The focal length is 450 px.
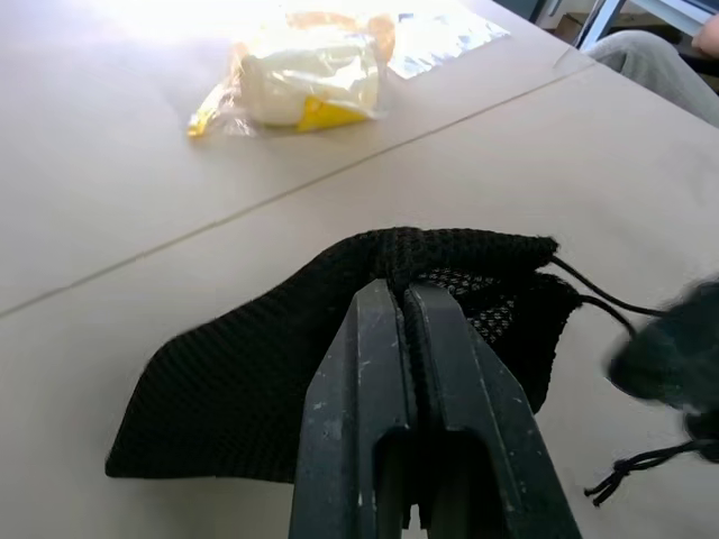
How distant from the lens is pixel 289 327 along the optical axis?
0.379 ft

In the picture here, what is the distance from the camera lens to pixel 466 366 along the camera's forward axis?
66 mm

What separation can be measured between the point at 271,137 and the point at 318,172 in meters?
0.044

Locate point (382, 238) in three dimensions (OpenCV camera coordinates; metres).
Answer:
(0.006, -0.008, 0.110)

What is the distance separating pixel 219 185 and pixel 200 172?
0.016 metres

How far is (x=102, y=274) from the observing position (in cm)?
20.2

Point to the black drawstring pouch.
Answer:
(271, 372)

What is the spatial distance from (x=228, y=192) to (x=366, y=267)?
0.171 m

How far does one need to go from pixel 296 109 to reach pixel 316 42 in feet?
0.147

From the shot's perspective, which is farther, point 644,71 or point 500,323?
point 644,71

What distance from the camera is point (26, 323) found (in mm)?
179

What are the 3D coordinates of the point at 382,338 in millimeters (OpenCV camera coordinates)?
(4, 11, 70)

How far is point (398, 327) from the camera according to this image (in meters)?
0.074

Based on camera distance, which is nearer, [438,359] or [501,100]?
[438,359]

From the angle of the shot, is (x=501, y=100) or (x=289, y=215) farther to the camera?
(x=501, y=100)

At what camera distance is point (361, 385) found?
0.206ft

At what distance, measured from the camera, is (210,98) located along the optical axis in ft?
1.004

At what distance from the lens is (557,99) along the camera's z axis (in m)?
0.437
